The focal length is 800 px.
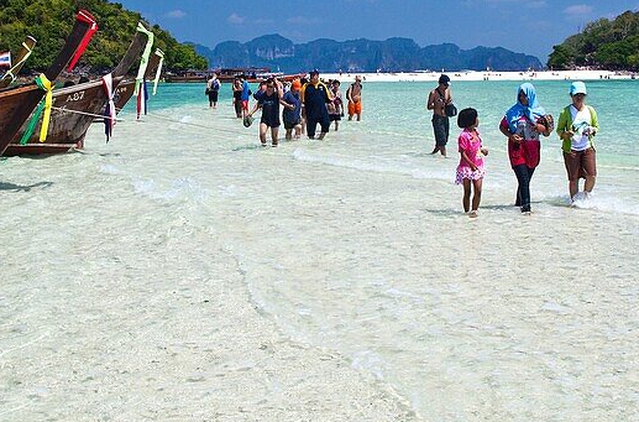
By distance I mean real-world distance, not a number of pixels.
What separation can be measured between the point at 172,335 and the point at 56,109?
13806mm

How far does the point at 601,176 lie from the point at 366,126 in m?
13.2

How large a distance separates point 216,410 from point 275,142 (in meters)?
15.4

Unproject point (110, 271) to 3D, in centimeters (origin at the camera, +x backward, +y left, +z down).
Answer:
(-745, 194, 55)

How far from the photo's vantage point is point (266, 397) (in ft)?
15.0

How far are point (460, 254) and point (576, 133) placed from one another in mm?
3126

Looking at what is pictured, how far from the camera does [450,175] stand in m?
14.0

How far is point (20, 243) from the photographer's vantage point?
29.0ft

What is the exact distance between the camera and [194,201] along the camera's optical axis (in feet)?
37.5

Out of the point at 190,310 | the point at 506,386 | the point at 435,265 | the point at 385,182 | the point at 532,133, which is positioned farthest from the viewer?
the point at 385,182

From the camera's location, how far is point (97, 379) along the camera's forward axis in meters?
4.87

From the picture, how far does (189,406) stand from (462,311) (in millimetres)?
2392

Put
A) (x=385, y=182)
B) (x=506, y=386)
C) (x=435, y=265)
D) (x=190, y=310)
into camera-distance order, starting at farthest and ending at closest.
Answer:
(x=385, y=182) > (x=435, y=265) > (x=190, y=310) > (x=506, y=386)

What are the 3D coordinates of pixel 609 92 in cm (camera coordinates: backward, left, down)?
(-7805, -2817, -1161)

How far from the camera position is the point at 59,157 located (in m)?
18.6

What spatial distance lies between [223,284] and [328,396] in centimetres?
259

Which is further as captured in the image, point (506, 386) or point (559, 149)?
point (559, 149)

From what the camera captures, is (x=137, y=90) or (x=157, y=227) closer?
(x=157, y=227)

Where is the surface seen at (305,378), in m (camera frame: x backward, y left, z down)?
(-4.84, 0.09, 0.97)

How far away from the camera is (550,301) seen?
6303 mm

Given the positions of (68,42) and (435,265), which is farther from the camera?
(68,42)

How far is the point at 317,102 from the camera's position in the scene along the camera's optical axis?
20.5 metres

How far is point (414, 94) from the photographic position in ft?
234
